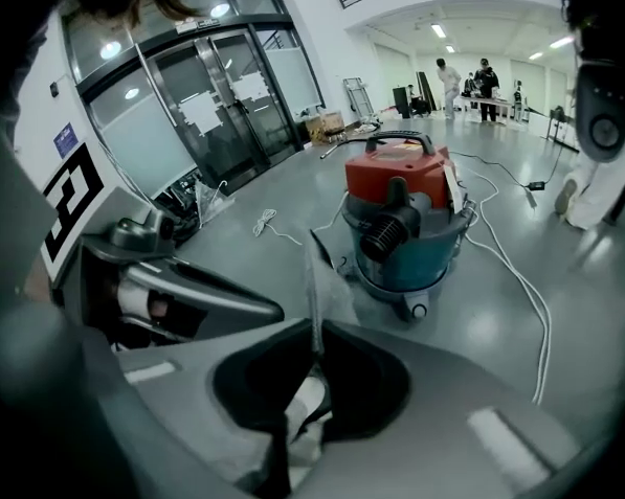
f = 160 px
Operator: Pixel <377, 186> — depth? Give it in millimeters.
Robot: The camera is separated from pixel <377, 186> by 242 mm.
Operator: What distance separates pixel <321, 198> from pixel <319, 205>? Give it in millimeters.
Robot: The distance of pixel <321, 198> from pixel <319, 205> is about 95 mm.
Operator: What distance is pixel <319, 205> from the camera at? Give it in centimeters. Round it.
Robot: Seen from the camera, pixel <319, 205> lies at a depth of 105 cm.
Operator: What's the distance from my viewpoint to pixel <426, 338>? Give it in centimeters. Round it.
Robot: The distance between the lens and pixel <426, 338> is 38 cm.
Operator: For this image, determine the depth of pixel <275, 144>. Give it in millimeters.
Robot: The estimated depth of pixel <275, 144> from the camera is 2333 mm.
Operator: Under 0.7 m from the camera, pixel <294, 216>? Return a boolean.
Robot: false
